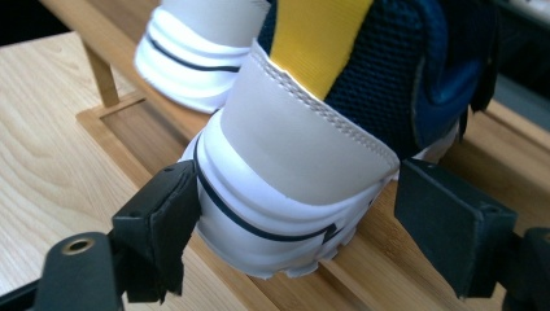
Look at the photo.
**Which is closer: the surface at (411, 202), the surface at (308, 237)?**
the surface at (411, 202)

**Tell me the distance between the camera and the surface at (382, 258). Roughly is fine. Spell it out.**
one hundred thirty-seven millimetres

**How much further away from here is the surface at (298, 298) than the surface at (350, 22)? Roughly is fine. Spell it out.**
two hundred thirty millimetres

**Tell me if the surface at (433, 171) is nearer to the camera than 60 millimetres. Yes or no?**
no

**Camera-to-surface at (51, 130) range? Roughly is fine. Spell it out.**
three hundred forty-eight millimetres

**How far from the surface at (350, 22) is the surface at (51, 130)? Roughly is fine. Spell it out.**
four hundred ten millimetres

